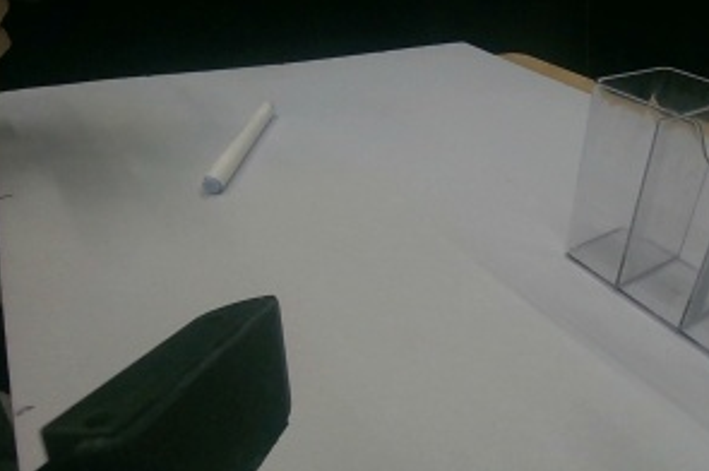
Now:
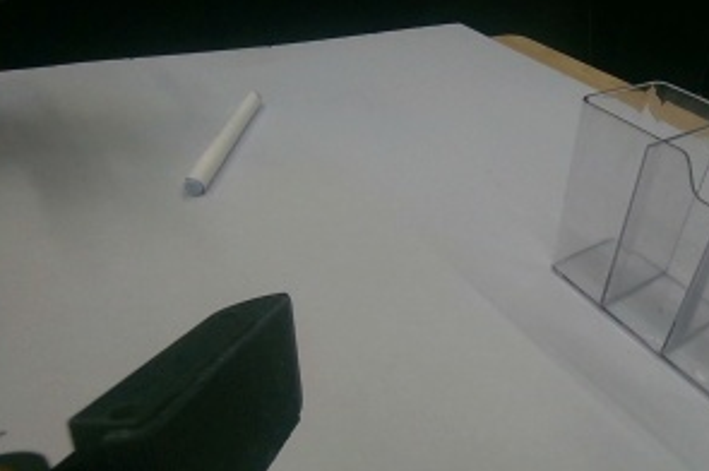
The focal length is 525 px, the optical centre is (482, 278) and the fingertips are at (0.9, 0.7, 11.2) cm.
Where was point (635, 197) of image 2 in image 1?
[646, 180]
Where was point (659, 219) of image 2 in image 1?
[669, 208]
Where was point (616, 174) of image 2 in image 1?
[628, 154]
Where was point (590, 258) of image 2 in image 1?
[603, 244]
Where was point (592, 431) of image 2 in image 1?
[614, 402]
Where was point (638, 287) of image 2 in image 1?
[651, 270]
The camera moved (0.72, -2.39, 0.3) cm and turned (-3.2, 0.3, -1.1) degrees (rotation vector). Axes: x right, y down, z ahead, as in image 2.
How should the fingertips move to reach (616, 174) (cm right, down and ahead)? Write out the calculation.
Same point in image 1: (628, 154)
Lens distortion: small
Without the rotation = (628, 154) rotated by (3.2, -0.3, 1.1) degrees = (630, 126)
Shift in y = 126 - 174 = -48 px
Pixels from centre = 126 - 278 = -152 px
Depth = (focal length × move down - pixels from centre × move ahead) / shift = (525 × (-2.39) - (-152) × 0.3) / (-48) = (-1254.75 - (-45.6)) / (-48) = -1209.15 / (-48) = 25.2 cm
Right of the camera = (x - centre x) × depth / focal length = (616 - 482) × 25.2 / 525 = 6.4 cm
Down from the camera = (y - centre y) × depth / focal length = (174 - 278) × 25.2 / 525 = -5.0 cm
From the fingertips = (right, down, depth) - fingertips = (6.4, -5.0, 25.2) - (0.9, 0.7, 11.2) = (5.5, -5.7, 14.0) cm
If I closed now, would that point be between the fingertips? no
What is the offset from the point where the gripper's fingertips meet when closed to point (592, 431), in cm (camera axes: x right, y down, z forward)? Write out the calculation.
Same point in image 1: (614, 402)
Lens distortion: small
Without the rotation = (614, 402) rotated by (3.2, -0.3, 1.1) degrees = (607, 374)
Shift in y = 374 - 431 = -57 px
Pixels from centre = 374 - 278 = 96 px
Depth = (focal length × move down - pixels from centre × move ahead) / shift = (525 × (-2.39) - 96 × 0.3) / (-57) = (-1254.75 - 28.8) / (-57) = -1283.55 / (-57) = 22.5 cm
Right of the camera = (x - centre x) × depth / focal length = (592 - 482) × 22.5 / 525 = 4.7 cm
Down from the camera = (y - centre y) × depth / focal length = (431 - 278) × 22.5 / 525 = 6.6 cm
From the fingertips = (right, down, depth) - fingertips = (4.7, 6.6, 22.5) - (0.9, 0.7, 11.2) = (3.8, 5.9, 11.3) cm
If I closed now, would that point be between the fingertips? no
